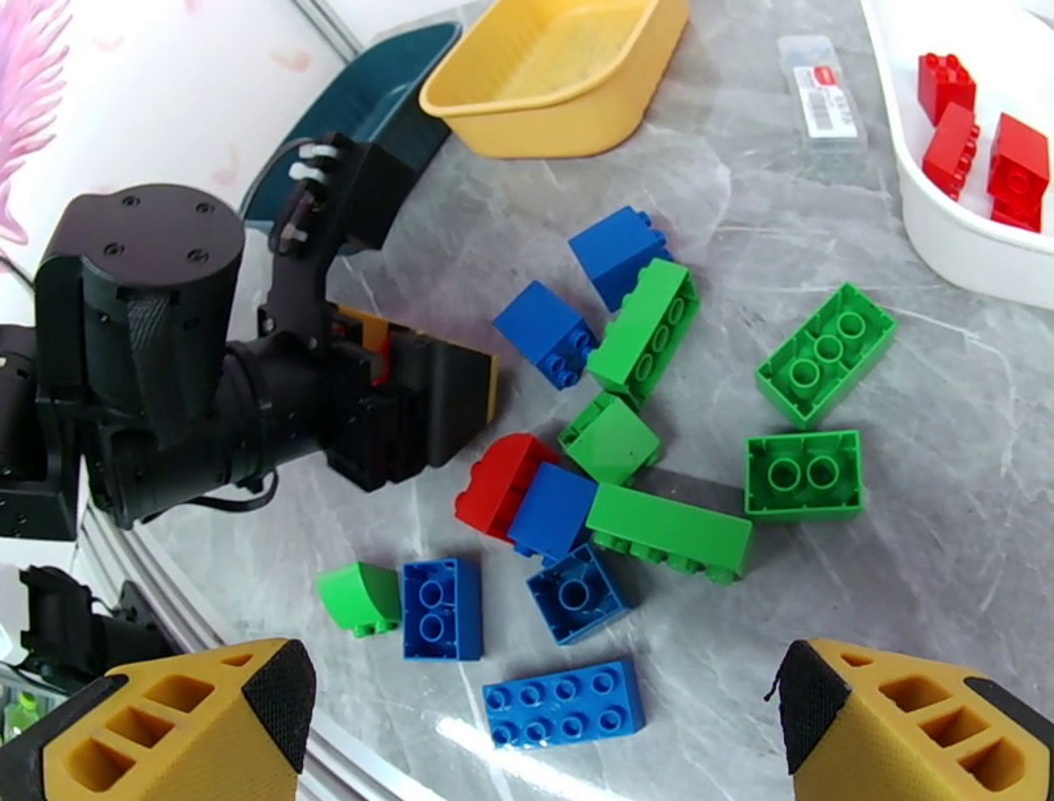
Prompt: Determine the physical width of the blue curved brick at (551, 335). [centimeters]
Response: It measures about 3cm.

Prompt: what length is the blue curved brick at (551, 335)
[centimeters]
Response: Looks like 5cm.

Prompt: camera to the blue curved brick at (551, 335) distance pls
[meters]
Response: I'd say 0.26m.

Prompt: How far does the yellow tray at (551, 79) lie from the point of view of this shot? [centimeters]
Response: 40cm.

